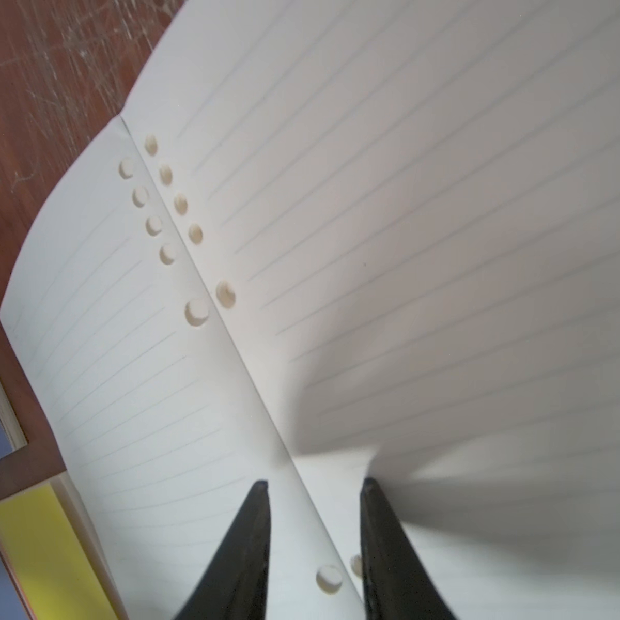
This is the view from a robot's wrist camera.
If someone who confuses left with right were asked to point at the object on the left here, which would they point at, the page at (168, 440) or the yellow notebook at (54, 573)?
the page
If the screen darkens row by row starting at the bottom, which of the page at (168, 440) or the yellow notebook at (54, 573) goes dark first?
the yellow notebook
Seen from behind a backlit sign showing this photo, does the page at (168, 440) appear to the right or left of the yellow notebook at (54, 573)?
left
